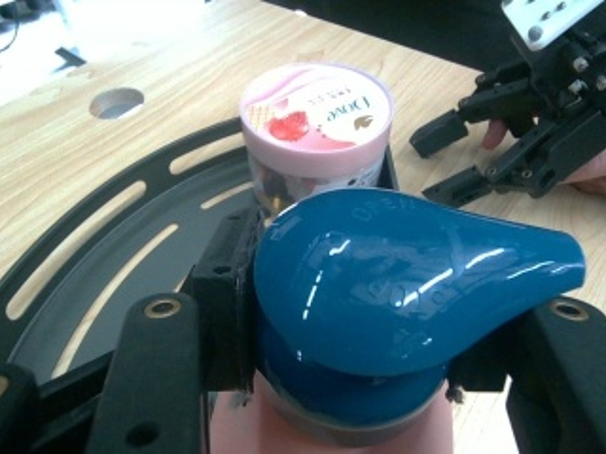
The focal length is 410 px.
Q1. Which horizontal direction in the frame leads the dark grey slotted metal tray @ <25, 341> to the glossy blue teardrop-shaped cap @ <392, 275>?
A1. right

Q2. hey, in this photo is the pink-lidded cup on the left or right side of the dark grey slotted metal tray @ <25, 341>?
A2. right

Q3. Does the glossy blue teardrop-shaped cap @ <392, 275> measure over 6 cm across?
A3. No

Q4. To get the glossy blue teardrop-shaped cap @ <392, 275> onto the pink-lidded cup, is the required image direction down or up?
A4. up

